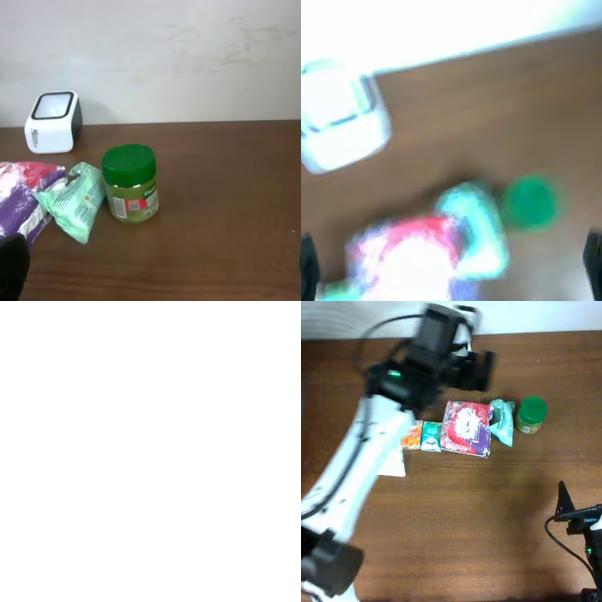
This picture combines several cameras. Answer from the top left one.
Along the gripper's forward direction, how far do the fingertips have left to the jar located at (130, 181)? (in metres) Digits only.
0.20
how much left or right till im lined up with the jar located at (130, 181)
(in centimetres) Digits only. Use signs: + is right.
-4
